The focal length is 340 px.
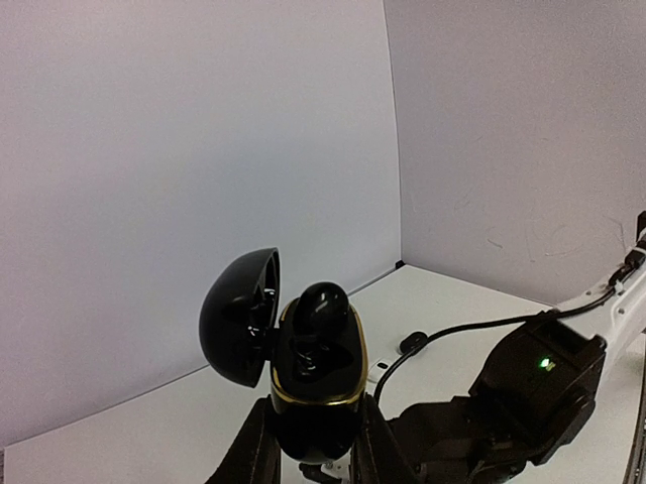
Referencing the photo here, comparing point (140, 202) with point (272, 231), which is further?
point (272, 231)

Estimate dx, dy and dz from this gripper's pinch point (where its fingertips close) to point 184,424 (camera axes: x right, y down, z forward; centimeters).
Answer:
(-21.3, 25.8, 39.0)

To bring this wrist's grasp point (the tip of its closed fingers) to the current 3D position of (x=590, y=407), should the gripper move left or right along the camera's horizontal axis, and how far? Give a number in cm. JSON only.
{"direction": "right", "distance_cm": 17.5}

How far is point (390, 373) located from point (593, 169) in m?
0.60

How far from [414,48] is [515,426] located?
898mm

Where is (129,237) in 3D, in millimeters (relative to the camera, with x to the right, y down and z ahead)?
(-306, 2, 519)

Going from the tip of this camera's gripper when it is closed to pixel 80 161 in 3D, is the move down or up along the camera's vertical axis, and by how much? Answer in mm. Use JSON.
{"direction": "up", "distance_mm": 168}

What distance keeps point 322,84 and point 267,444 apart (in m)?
0.76

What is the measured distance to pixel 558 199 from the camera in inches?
25.20

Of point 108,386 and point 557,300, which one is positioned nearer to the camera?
point 108,386

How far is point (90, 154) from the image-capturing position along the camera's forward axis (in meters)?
0.45

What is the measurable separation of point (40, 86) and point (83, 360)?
0.46 m

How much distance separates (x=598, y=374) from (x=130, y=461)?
58.4 cm

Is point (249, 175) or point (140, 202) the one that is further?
point (249, 175)

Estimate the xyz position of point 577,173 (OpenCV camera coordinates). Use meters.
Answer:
(0.579, -0.136, 0.590)

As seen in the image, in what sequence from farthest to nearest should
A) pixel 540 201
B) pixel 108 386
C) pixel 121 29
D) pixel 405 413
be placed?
pixel 540 201 → pixel 108 386 → pixel 121 29 → pixel 405 413

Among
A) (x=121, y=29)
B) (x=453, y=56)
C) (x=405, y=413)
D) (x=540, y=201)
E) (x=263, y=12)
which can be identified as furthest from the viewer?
(x=453, y=56)

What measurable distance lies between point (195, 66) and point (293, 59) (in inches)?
8.74

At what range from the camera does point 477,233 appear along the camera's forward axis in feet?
2.73

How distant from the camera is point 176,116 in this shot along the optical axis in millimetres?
530

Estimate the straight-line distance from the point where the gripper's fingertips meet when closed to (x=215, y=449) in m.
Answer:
0.46

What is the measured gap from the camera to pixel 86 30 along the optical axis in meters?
0.39

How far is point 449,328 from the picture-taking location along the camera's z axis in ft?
2.17

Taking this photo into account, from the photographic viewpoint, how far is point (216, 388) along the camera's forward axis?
56.8cm

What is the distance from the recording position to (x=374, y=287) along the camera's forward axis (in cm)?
88.8

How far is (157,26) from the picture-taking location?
0.47 metres

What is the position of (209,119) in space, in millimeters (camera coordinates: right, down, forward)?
(-185, -208, 571)
